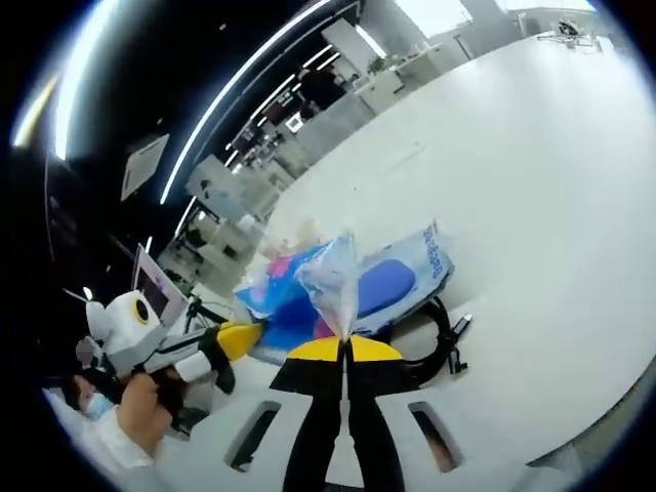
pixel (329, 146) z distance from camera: 120.2 cm.
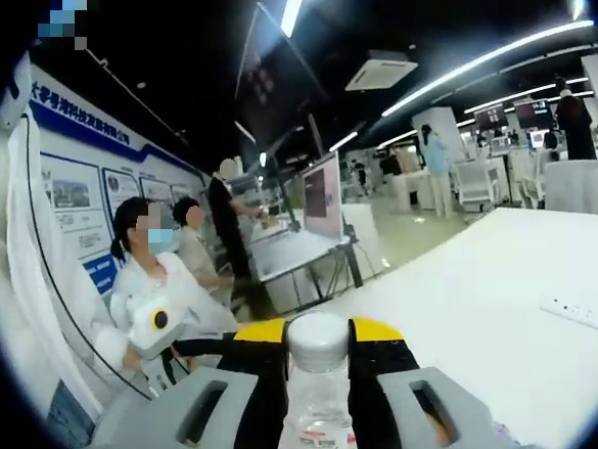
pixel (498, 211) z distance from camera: 66.8 cm.
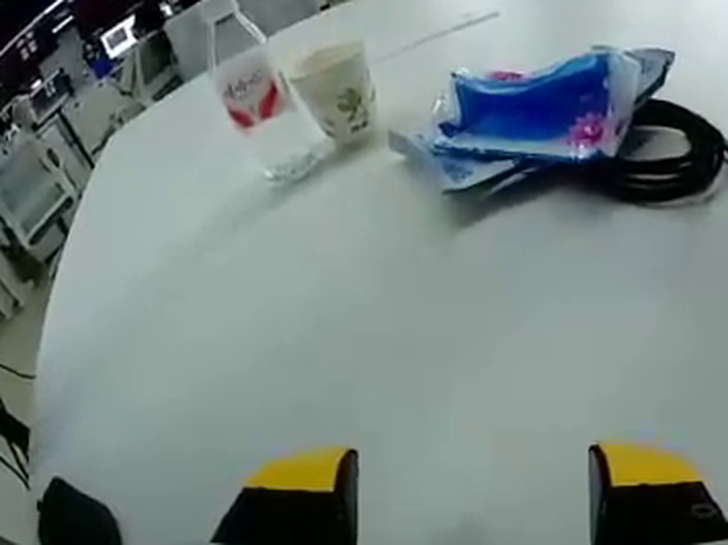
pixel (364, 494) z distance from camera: 17.4 cm.
